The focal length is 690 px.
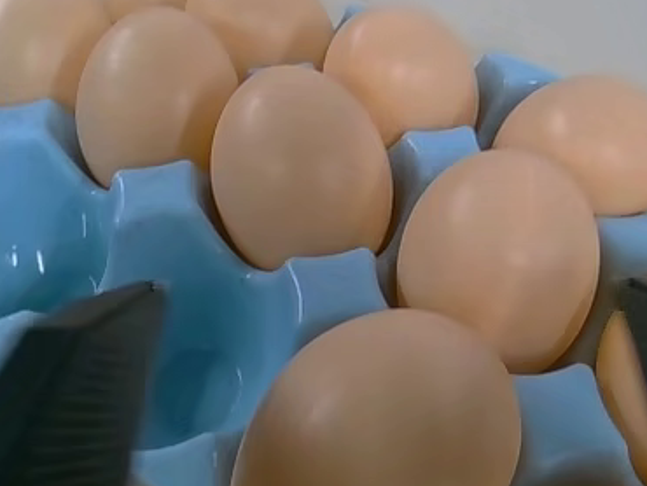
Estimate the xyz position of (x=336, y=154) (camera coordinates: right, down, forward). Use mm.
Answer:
(3, -19, 149)

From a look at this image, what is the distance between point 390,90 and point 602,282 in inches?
2.60

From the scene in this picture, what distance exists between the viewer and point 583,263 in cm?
13.0

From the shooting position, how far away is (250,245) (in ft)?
0.48

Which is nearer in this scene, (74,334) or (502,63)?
(74,334)

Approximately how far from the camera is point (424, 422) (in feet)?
0.34

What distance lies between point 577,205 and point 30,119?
0.428 feet

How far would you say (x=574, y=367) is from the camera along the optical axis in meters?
0.12

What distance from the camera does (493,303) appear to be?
0.410ft

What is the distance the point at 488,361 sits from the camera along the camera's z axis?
0.11 m

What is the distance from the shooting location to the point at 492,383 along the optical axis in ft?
0.36

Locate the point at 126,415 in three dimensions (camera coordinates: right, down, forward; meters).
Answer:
(-0.024, 0.022, 0.087)

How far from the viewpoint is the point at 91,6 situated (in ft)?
0.64

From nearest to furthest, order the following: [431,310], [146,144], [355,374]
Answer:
1. [355,374]
2. [431,310]
3. [146,144]

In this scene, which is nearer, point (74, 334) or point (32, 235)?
point (74, 334)

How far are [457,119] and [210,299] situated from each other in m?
0.07

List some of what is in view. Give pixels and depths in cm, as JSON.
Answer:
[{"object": "egg", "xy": [373, 460], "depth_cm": 10.0}]
